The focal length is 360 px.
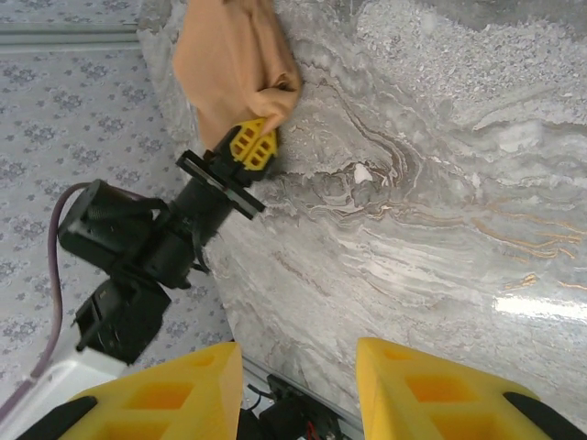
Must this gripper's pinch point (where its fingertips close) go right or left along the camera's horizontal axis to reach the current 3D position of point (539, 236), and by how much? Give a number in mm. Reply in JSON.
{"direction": "right", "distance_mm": 144}

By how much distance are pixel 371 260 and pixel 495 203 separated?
135 mm

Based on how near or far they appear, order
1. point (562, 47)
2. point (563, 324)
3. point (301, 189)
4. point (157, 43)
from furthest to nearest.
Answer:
point (157, 43) > point (301, 189) > point (563, 324) > point (562, 47)

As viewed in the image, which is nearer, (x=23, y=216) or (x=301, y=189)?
(x=301, y=189)

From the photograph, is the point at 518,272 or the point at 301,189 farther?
the point at 301,189

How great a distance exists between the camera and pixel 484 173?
0.742ft

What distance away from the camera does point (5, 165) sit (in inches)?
25.73

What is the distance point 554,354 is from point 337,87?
0.827 feet

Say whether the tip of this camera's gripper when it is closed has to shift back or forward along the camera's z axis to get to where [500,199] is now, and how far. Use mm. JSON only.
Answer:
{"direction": "forward", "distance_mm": 129}

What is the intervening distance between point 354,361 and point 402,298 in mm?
136

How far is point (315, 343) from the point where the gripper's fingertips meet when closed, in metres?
0.408

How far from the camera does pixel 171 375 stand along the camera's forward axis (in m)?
0.073

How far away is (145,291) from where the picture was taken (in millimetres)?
337

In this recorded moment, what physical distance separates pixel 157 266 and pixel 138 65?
2.047 feet

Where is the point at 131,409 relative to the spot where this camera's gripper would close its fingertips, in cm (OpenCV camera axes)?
(-2.9, -0.3, -3.2)

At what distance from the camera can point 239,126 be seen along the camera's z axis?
36.7 cm

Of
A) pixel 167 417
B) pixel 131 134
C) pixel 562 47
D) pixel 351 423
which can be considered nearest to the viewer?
pixel 167 417

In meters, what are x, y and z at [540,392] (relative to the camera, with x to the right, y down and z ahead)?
(0.165, 0.115, 0.237)

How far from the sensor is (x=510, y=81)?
199 mm

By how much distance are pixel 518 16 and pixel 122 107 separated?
76.8 centimetres

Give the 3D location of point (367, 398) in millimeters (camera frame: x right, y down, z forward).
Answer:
(17, 41, 82)

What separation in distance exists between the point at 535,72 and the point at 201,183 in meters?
0.280

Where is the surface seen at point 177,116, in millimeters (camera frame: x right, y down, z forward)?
(-220, -194, 669)

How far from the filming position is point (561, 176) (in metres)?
0.192

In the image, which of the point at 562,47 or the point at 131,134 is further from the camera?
the point at 131,134

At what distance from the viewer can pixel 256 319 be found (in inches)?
25.11

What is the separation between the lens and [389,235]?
310 mm
